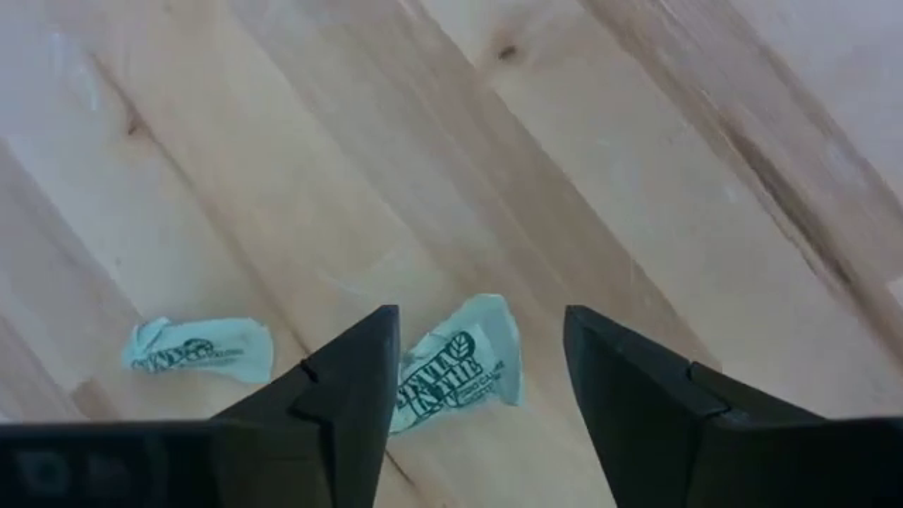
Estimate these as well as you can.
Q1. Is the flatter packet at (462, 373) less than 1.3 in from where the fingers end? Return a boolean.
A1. true

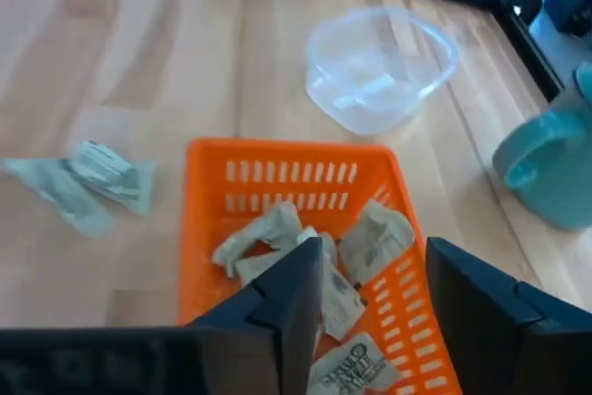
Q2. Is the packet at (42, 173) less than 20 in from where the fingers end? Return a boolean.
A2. true

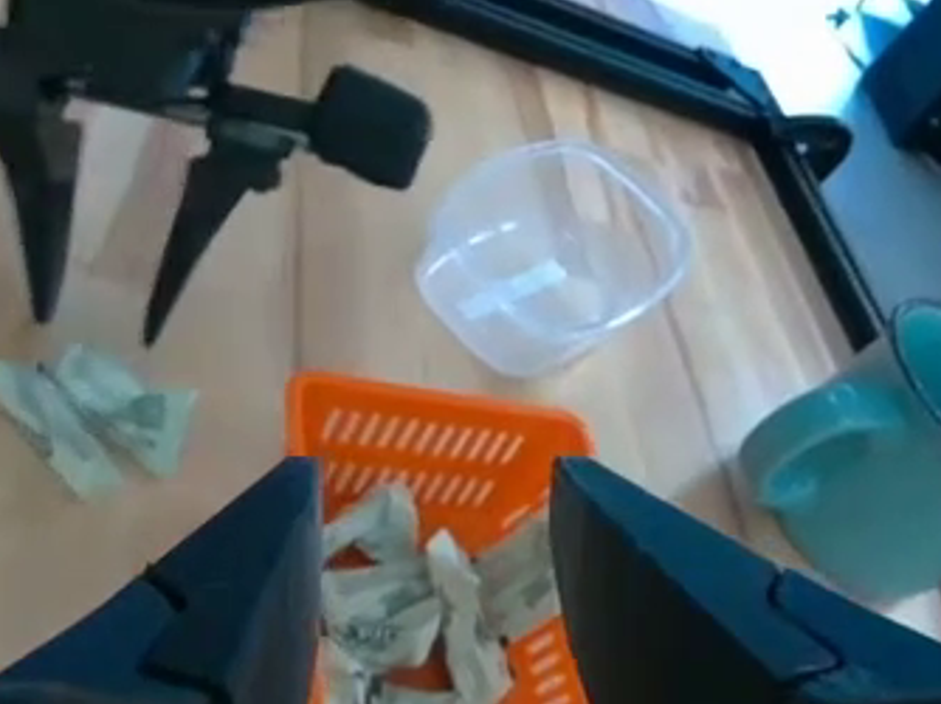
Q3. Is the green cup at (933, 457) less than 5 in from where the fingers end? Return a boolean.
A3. false

